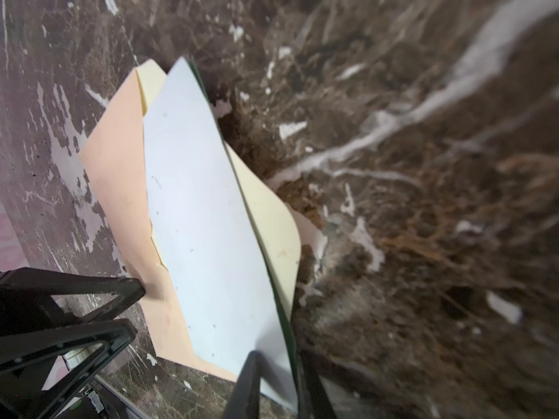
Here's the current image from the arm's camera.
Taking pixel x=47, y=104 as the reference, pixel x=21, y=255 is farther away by 35.6 centimetres.
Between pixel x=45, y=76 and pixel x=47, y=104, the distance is 2.4 centimetres.
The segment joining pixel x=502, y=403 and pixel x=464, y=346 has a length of 1.6 centimetres.
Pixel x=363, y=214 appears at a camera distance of 6.9 centimetres.
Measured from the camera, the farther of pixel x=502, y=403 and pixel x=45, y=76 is pixel x=45, y=76.
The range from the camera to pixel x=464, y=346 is 6.4 centimetres.
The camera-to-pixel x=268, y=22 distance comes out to 7.0 centimetres.
